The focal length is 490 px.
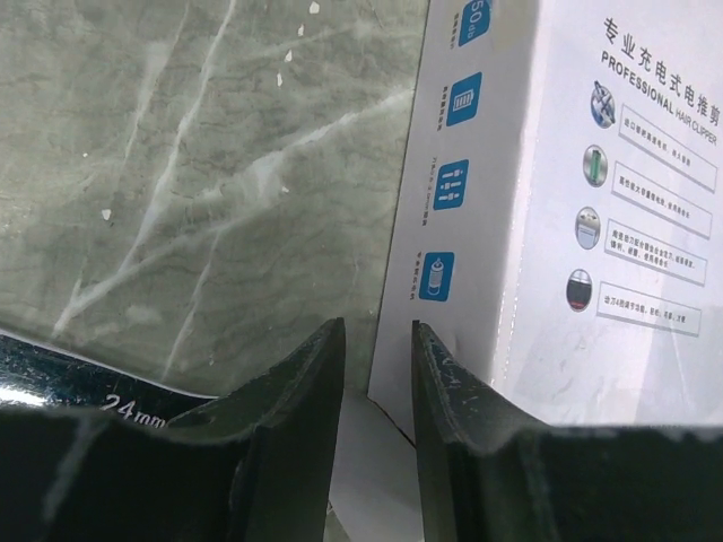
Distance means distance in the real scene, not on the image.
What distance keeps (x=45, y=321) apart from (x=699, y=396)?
23.3 centimetres

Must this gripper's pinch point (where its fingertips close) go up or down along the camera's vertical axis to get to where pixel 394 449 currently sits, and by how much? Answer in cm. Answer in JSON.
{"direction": "down", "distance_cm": 4.1}

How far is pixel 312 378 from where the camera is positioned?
0.314 feet

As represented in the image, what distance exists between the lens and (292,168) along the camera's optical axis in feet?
0.54

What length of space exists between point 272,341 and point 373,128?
0.08 meters

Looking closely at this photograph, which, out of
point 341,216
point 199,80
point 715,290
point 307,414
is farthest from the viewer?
point 715,290

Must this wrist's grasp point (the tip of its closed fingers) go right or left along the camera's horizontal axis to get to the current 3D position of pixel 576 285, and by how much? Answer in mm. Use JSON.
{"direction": "right", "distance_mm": 62}

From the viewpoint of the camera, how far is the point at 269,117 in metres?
0.16

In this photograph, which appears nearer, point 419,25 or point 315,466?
point 315,466

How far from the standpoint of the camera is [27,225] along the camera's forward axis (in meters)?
0.13

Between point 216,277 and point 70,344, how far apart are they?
41 millimetres

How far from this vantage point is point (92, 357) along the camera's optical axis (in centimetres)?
13.6

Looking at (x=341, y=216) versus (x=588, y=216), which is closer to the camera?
(x=588, y=216)

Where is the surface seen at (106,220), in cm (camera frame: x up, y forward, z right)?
(1.4, 13.7, -6.9)

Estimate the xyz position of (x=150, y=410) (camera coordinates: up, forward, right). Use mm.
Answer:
(-39, 139, -58)

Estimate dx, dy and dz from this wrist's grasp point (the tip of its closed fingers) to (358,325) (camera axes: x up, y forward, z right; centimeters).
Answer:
(-0.1, 2.8, -0.6)

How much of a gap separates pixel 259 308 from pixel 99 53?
8.3cm

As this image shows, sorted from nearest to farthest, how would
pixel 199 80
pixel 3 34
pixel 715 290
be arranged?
pixel 3 34, pixel 199 80, pixel 715 290

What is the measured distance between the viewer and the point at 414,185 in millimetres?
176

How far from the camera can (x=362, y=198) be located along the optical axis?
17.7cm

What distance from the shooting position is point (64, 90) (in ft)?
0.43

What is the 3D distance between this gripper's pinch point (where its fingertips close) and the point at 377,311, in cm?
3.3

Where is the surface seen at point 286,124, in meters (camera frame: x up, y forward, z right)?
(0.048, 0.162, -0.024)

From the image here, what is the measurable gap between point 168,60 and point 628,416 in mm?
188

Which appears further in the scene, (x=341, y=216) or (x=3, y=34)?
(x=341, y=216)

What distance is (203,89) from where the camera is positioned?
0.15 m

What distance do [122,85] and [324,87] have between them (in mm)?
62
